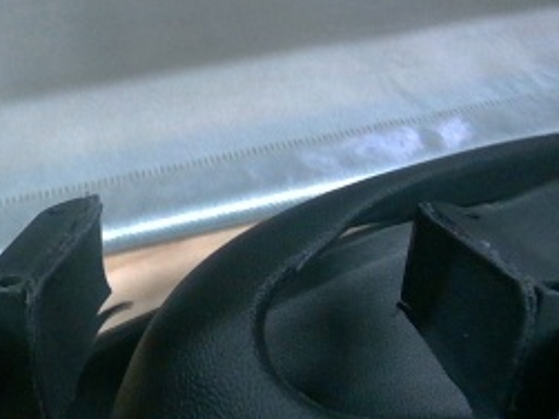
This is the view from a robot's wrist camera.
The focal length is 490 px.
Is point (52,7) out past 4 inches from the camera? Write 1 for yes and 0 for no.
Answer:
1
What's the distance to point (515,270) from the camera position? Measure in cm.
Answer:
7.7
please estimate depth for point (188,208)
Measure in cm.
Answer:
15.7
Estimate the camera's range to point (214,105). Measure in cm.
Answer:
18.9
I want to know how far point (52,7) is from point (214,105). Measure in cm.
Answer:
10.1
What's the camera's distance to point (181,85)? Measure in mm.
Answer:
193
